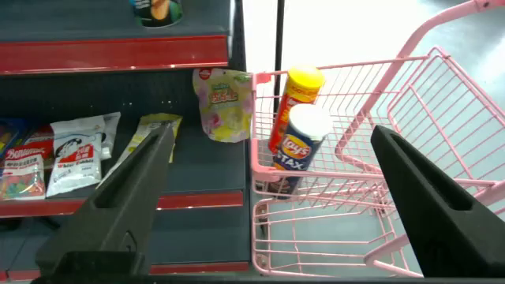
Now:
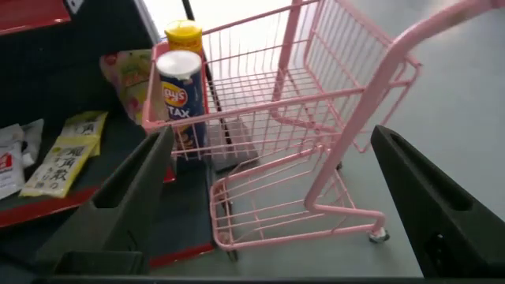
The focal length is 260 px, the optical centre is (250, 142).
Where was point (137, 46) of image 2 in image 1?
[231, 65]
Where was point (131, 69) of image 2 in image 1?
[222, 87]
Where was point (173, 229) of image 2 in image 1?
[213, 240]
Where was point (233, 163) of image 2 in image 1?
hidden
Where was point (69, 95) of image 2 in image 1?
[152, 96]
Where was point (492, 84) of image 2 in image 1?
out of view
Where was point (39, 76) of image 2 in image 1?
[132, 76]
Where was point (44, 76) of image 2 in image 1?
[136, 76]
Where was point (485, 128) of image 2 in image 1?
out of view
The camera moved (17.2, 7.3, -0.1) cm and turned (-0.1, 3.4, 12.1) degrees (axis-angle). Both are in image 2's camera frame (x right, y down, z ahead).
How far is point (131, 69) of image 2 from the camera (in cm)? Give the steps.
In image 1: (222, 87)
Lens distortion: small
With the camera's turn undone = (222, 87) rotated by (0.1, -3.4, -12.1) degrees = (195, 95)
Shift in x = 195 − 131 = 64 px
Pixels from centre = 195 − 250 = -55 px
Depth = (focal length × move right − pixels from centre × move ahead) / shift = (260 × 17.2 − (-55) × (-0.1)) / 64 = (4472 − 5.5) / 64 = 4466.5 / 64 = 69.8 cm
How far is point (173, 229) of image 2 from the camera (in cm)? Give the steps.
In image 1: (213, 240)
Lens distortion: small
With the camera's turn undone = (213, 240) rotated by (0.1, -3.4, -12.1) degrees = (219, 247)
Shift in x = 219 − 173 = 46 px
Pixels from centre = 219 − 250 = -31 px
Depth = (focal length × move right − pixels from centre × move ahead) / shift = (260 × 17.2 − (-31) × (-0.1)) / 46 = (4472 − 3.1) / 46 = 4468.9 / 46 = 97.1 cm
